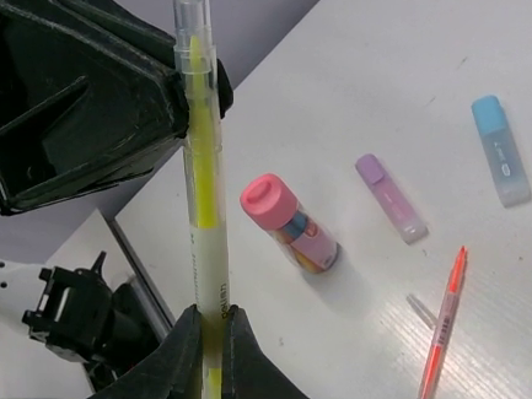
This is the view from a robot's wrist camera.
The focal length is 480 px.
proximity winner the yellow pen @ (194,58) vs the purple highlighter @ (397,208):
The yellow pen
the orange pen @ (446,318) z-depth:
393 millimetres
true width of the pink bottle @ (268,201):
36 millimetres
